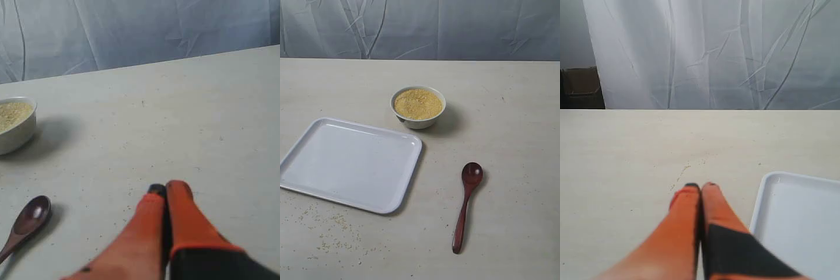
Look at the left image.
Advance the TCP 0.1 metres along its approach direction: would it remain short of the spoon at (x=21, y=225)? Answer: Yes.
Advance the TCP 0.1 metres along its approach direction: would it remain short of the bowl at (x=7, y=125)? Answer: Yes.
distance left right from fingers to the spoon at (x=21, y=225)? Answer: Left: 160 millimetres.
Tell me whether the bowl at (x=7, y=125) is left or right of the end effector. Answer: Left.
